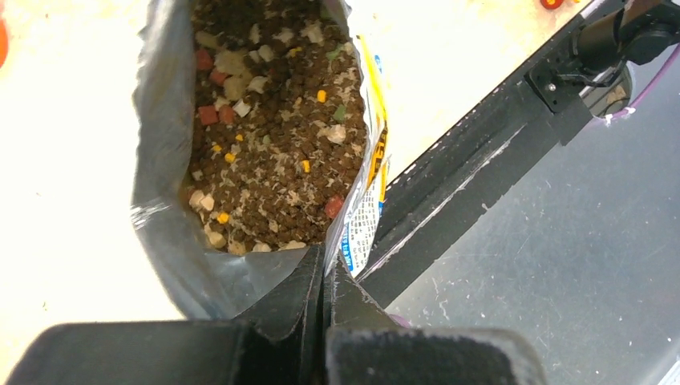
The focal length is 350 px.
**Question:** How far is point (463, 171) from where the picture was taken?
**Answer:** 0.440 m

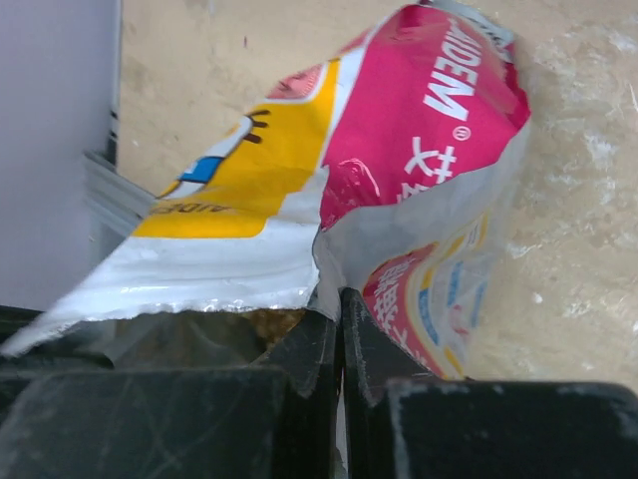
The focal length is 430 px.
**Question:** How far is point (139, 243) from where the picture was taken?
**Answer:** 0.139 m

